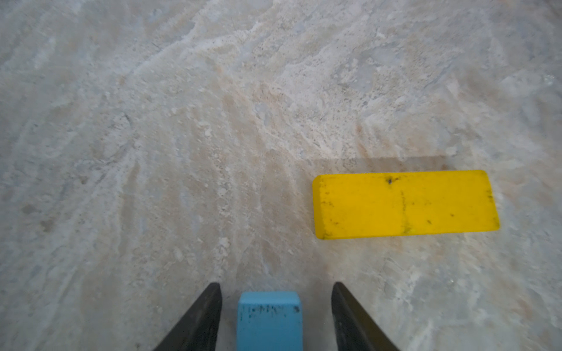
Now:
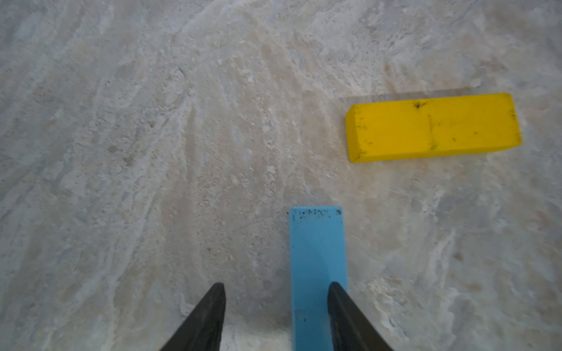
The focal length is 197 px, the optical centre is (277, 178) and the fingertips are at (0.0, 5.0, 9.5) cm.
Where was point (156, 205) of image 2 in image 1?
[75, 285]
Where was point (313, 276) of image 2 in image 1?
out of view
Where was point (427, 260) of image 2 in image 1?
out of view
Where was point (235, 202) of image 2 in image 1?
[176, 282]
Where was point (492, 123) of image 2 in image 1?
[469, 205]
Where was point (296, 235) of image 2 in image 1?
[242, 340]
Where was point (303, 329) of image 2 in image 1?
out of view
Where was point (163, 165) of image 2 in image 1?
[91, 232]
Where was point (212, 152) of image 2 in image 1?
[154, 218]
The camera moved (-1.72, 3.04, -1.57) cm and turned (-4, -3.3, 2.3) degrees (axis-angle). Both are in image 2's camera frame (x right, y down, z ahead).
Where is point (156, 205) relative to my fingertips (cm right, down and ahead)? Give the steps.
Match in image 1: (75, 285)
Lens distortion: small
With the camera's turn undone = (75, 285) rotated by (4, 3.3, -2.3) degrees = (107, 270)
Disparity in y = 270 - 205 = 65 px
Pixels from centre = 270 - 178 = 92 px
Depth = (focal length * move down - pixels from centre * move ahead) / disparity = (197 * 3.04 - 92 * (-1.57)) / 65 = (598.88 - (-144.44)) / 65 = 743.32 / 65 = 11.4 cm
Right of the camera = (x - centre x) * depth / focal length = (156 - 277) * 11.4 / 197 = -7.0 cm
Down from the camera = (y - centre y) * depth / focal length = (205 - 178) * 11.4 / 197 = 1.6 cm
From the fingertips = (right, down, depth) - fingertips = (-7.0, 1.6, 11.4) - (0.0, 5.0, 9.5) = (-7.0, -3.4, 1.9) cm
Between the fingers? no
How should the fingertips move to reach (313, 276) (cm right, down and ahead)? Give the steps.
Match in image 1: out of view, so can't triangulate
Estimated depth ~ 9.7 cm
Right of the camera ~ 1.8 cm
Down from the camera ~ 4.5 cm
From the fingertips = (right, down, depth) - fingertips = (1.8, 4.5, 9.7) - (0.0, 5.0, 9.5) = (1.8, -0.5, 0.2) cm
Between the fingers? yes
